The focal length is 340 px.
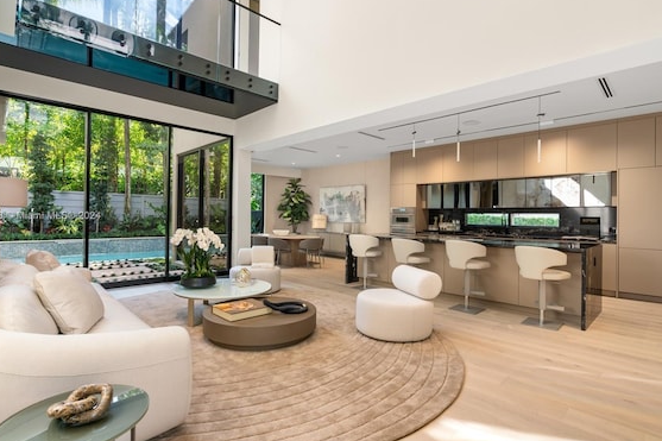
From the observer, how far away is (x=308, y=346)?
3360 mm

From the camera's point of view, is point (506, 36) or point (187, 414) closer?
point (187, 414)

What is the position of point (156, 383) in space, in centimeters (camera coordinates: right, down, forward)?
(-94, 88, 185)

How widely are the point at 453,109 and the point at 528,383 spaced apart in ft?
9.76

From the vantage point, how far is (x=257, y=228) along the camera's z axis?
11.6 meters

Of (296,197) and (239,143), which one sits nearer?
(239,143)

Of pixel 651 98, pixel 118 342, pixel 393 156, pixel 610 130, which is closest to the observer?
pixel 118 342

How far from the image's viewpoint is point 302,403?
7.68 feet

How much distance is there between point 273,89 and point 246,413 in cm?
522

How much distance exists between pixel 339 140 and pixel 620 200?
198 inches

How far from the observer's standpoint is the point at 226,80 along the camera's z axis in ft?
17.4

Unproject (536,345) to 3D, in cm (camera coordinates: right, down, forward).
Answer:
(212, 128, 356)

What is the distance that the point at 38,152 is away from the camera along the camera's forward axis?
490 centimetres

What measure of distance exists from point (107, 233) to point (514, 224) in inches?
299

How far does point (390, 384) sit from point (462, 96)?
309 centimetres

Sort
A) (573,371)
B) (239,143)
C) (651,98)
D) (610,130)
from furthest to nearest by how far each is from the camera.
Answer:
(239,143) > (610,130) > (651,98) > (573,371)

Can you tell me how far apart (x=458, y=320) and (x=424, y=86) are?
2.92 meters

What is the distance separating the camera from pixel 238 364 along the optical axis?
9.69 feet

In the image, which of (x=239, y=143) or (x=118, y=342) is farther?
(x=239, y=143)

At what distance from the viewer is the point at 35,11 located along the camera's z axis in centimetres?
386

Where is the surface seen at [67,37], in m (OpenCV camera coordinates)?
(-3.15, -2.19, 4.05)

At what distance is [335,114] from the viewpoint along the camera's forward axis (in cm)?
513

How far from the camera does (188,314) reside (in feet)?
13.6
